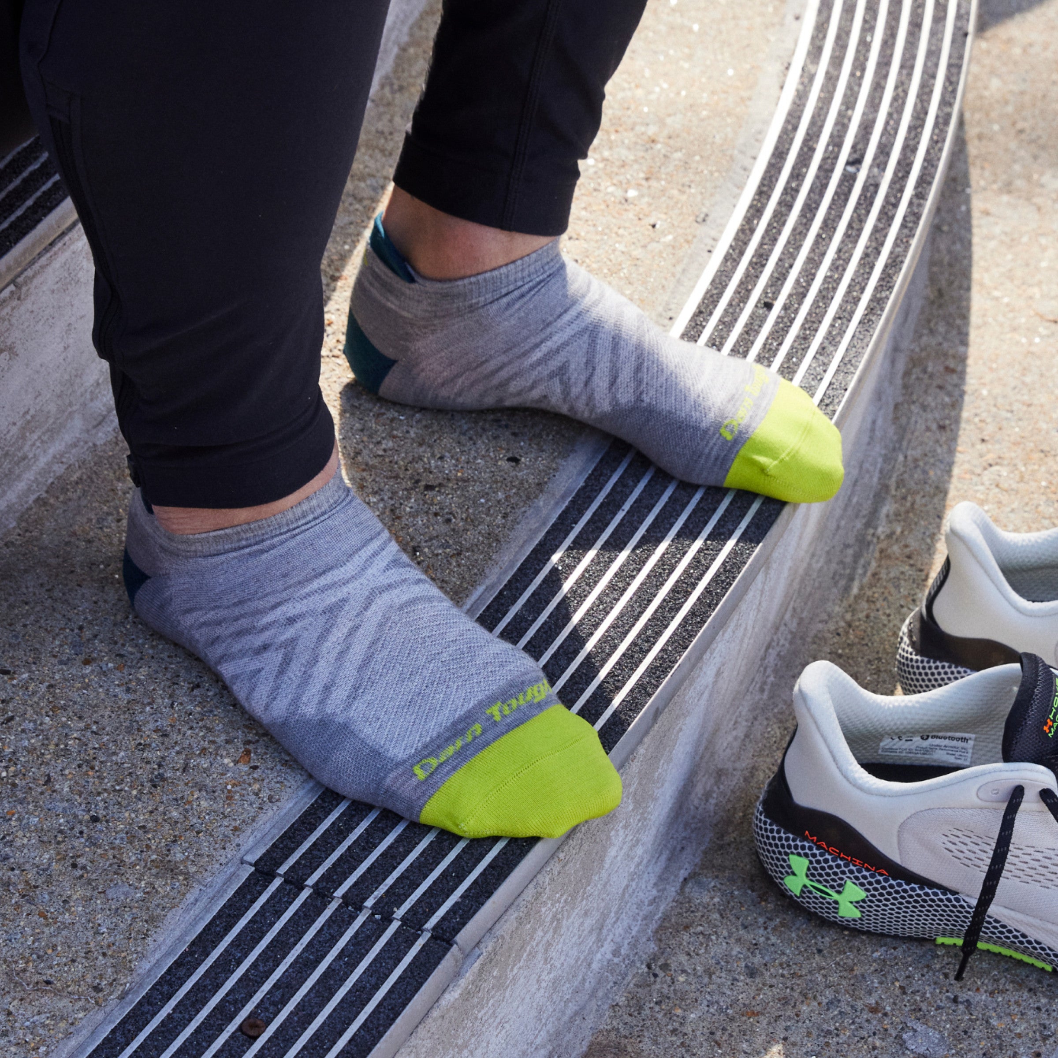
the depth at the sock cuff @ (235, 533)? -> The sock cuff @ (235, 533) sits about 74.6 centimetres away.
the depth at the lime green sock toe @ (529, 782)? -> The lime green sock toe @ (529, 782) sits about 72.5 centimetres away.
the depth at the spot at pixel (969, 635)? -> The spot at pixel (969, 635) sits about 88.1 centimetres away.
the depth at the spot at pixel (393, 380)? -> The spot at pixel (393, 380) sits about 90.5 centimetres away.
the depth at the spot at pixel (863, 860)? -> The spot at pixel (863, 860) sits about 81.1 centimetres away.
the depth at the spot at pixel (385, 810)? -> The spot at pixel (385, 810) sits about 75.1 centimetres away.
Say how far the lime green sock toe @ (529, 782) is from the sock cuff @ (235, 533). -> That's roughly 16.6 centimetres.
